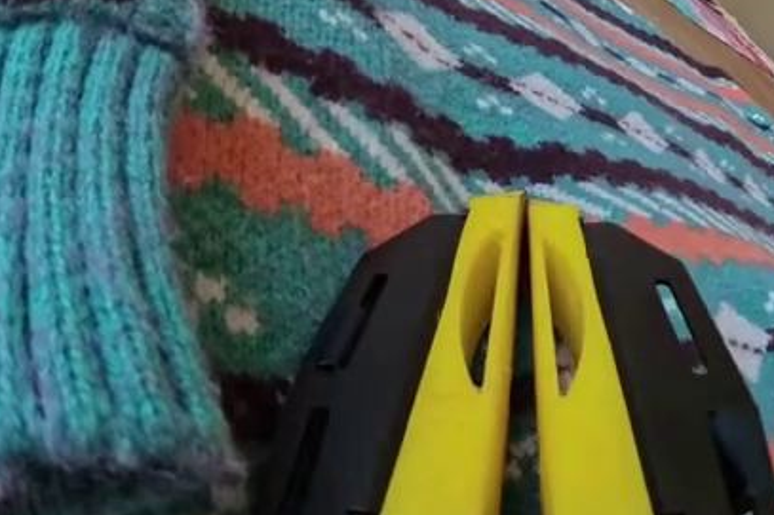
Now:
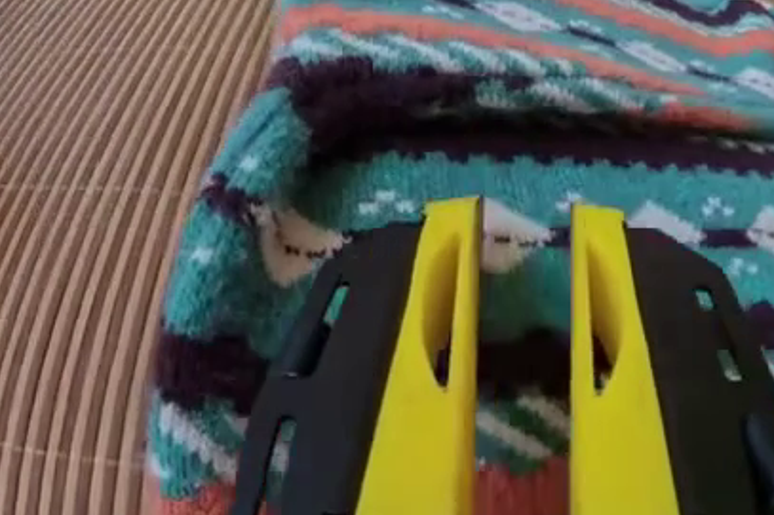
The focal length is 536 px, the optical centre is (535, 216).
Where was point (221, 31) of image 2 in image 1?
out of view
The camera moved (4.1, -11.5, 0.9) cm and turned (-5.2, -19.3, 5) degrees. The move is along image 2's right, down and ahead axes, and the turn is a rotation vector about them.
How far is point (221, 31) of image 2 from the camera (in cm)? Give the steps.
In image 1: out of view, so can't triangulate
Estimated depth ≈ 29.7 cm
